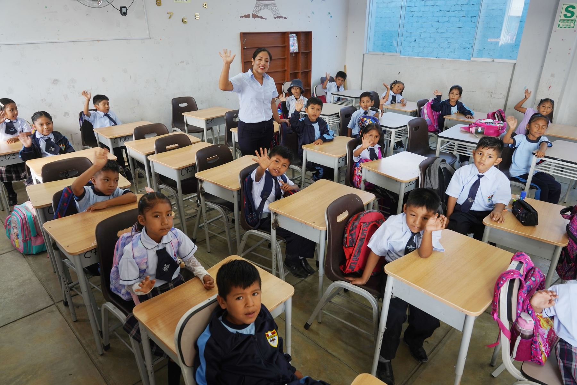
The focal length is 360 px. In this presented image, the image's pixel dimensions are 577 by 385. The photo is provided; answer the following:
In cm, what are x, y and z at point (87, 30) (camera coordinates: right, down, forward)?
(-259, -208, 462)

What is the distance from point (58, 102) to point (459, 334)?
510 cm

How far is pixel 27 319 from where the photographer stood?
7.83ft

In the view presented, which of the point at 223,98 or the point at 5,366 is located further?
the point at 223,98

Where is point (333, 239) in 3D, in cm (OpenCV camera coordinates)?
(24, 26, 197)

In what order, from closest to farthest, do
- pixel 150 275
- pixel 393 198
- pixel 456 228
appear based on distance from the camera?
pixel 150 275
pixel 456 228
pixel 393 198

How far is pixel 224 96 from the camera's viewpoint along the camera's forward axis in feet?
21.1

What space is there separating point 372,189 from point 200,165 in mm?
1523

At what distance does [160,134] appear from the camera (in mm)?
4125

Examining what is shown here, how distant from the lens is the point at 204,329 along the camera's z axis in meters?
1.26

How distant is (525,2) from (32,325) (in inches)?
296

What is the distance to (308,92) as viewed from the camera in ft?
25.9

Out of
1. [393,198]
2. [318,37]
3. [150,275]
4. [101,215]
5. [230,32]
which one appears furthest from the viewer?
[318,37]

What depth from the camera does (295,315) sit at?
241cm

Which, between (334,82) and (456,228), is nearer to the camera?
(456,228)

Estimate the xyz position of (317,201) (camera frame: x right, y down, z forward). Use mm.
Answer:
(188, 62, 2357)

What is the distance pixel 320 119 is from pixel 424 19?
460cm

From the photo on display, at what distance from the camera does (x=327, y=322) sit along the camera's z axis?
2357mm

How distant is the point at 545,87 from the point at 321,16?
14.2 feet

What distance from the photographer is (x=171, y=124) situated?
593 centimetres

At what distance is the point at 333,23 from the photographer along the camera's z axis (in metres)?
7.85

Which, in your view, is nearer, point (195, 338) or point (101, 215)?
point (195, 338)

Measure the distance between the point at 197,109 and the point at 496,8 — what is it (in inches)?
207
